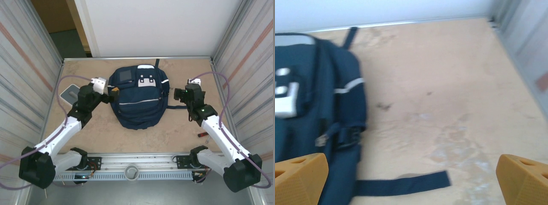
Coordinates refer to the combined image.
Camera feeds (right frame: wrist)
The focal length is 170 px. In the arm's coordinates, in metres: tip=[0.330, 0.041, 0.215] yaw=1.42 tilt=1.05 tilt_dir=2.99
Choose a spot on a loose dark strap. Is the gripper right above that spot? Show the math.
Loose dark strap: at (403, 183)
Going straight down, the gripper lands at: (412, 194)
Offset right in the image ≈ -0.016 m
Offset up in the image ≈ 0.016 m
Image right, in the arm's axes = (cos(yaw), sin(yaw)) = (cos(1.42), sin(1.42)) = (0.150, 0.989)
Image up, in the arm's axes = (-sin(yaw), cos(yaw)) = (-0.989, 0.150)
Move = offset right × image right + offset up × image up = -0.016 × (0.150, 0.989) + 0.016 × (-0.989, 0.150) = (-0.018, -0.013) m
Target = tip + move = (0.330, 0.041) + (-0.018, -0.013) = (0.312, 0.028) m
Length of the move = √((-0.018)² + (-0.013)²) = 0.022 m
Lined up (within 0.02 m)? 0.022 ≥ 0.02, so no
